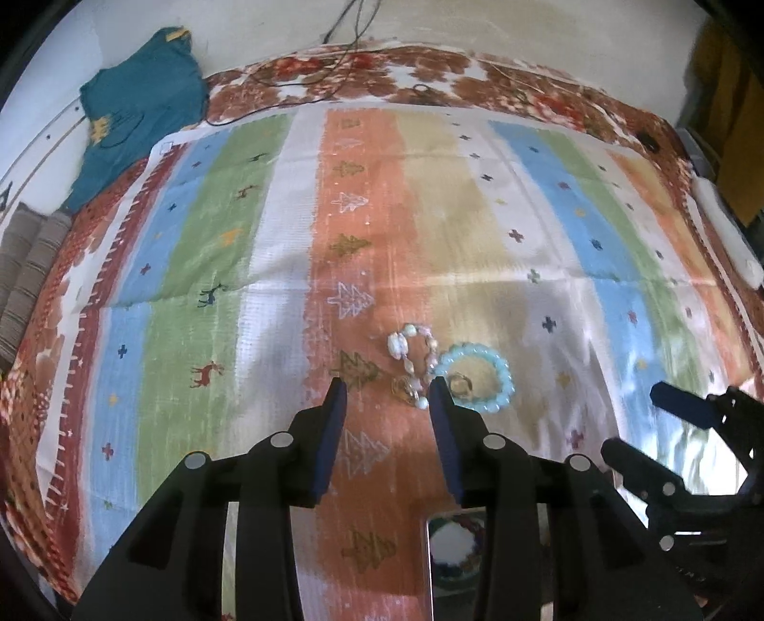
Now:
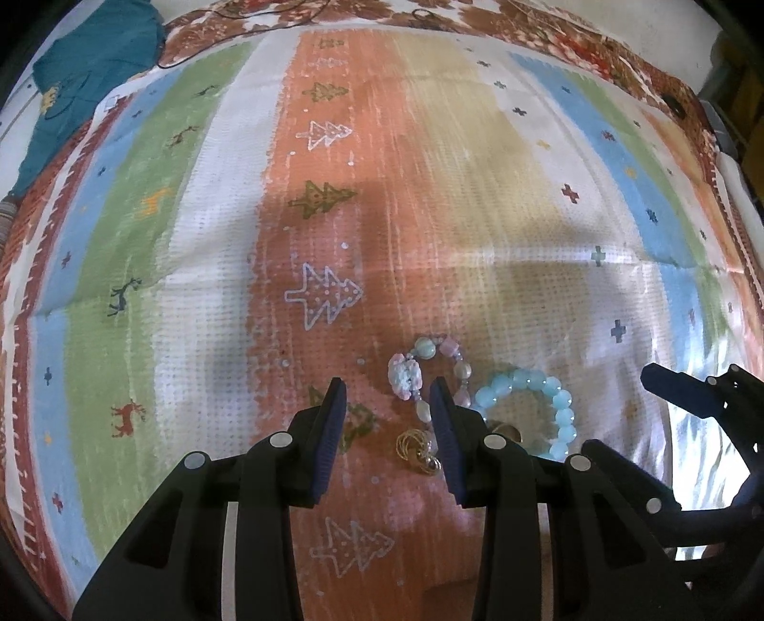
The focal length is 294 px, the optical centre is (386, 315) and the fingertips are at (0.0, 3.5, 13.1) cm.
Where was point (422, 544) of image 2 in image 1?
[408, 457]
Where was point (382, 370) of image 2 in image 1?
[384, 342]
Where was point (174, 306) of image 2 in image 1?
[254, 302]
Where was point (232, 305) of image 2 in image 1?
[293, 303]
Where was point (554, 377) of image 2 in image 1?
[496, 351]
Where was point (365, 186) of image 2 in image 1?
[375, 237]
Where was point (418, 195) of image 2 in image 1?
[408, 242]
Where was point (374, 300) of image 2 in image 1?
[380, 303]
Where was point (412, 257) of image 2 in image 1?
[403, 280]
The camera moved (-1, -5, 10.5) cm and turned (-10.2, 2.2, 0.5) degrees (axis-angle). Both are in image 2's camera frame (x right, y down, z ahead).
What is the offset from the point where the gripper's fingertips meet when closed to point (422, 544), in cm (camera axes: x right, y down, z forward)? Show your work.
In image 1: (408, 457)
Lens distortion: too large to triangulate
Depth by eye ≈ 11.8 cm
Right of the camera ≈ 1.8 cm
Down from the camera ≈ 12.0 cm
Offset = (right, down, depth) - fingertips = (1.8, 12.0, 11.8) - (0.0, 3.5, 13.1) = (1.8, 8.5, -1.3) cm
Between the fingers? no
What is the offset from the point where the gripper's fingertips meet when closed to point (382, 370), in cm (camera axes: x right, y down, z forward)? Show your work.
In image 1: (384, 342)
Lens distortion: small
With the camera's turn undone = (384, 342) rotated by (10.2, -2.2, -0.5) degrees = (373, 290)
Disparity in y = 290 - 370 = -80 px
Pixels from centre = 290 - 315 = -25 px
Depth = (focal length * move down - pixels from centre * move ahead) / disparity = (294 * (-5) - (-25) * 10.5) / (-80) = (-1470 - (-262.5)) / (-80) = -1207.5 / (-80) = 15.1 cm
Right of the camera = (x - centre x) * depth / focal length = (382 - 386) * 15.1 / 294 = -0.2 cm
Down from the camera = (y - centre y) * depth / focal length = (370 - 315) * 15.1 / 294 = 2.8 cm
Offset = (right, down, depth) - fingertips = (-0.2, 2.8, 15.1) - (0.0, 3.5, 13.1) = (-0.2, -0.7, 2.0) cm
Between the fingers? no
